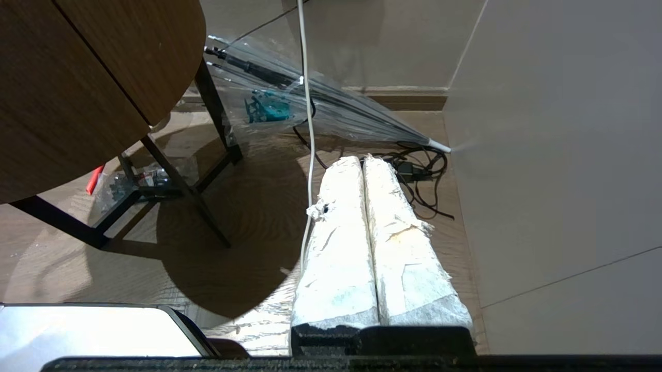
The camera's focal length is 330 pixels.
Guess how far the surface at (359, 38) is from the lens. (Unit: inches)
27.7 inches.

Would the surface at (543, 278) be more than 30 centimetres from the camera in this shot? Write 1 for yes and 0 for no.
1

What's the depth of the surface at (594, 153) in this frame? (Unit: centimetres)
37.0 centimetres.

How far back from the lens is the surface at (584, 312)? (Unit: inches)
15.4 inches.

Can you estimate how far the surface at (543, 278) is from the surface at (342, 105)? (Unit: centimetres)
52.8 centimetres.

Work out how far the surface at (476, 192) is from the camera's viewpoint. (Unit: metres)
0.683 metres.

